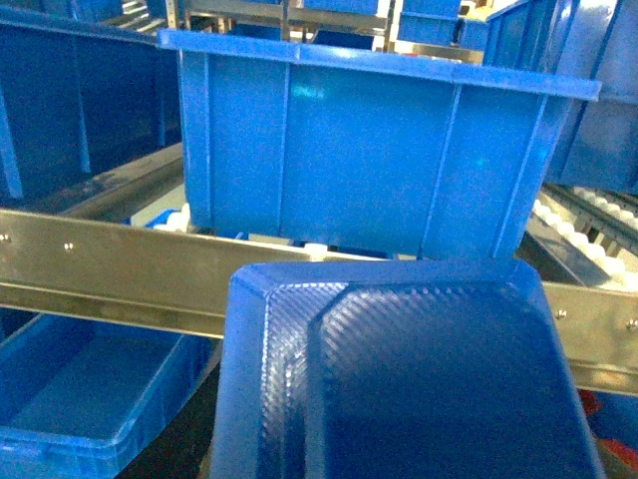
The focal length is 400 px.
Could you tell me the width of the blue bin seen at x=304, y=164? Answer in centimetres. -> 16.3 cm
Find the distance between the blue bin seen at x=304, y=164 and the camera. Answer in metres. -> 0.350 m
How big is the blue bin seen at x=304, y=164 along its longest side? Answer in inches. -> 12.0 in
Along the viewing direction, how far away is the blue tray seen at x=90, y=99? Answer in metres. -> 0.424 m
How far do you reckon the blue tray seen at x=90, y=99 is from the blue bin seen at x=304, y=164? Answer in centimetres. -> 25.7 cm
